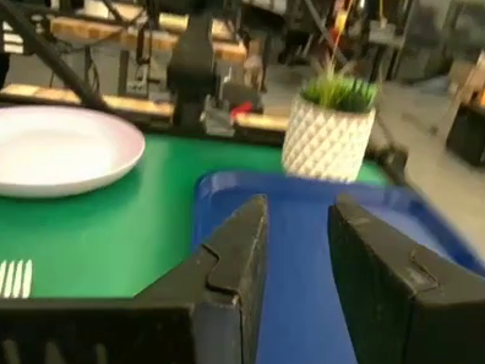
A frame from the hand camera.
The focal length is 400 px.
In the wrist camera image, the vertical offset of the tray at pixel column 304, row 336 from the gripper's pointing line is 8 inches down.
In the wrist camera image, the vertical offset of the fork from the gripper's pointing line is 7 inches down.
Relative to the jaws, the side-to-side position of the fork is 9 inches to the left.
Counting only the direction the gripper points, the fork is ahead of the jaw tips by 7 inches.
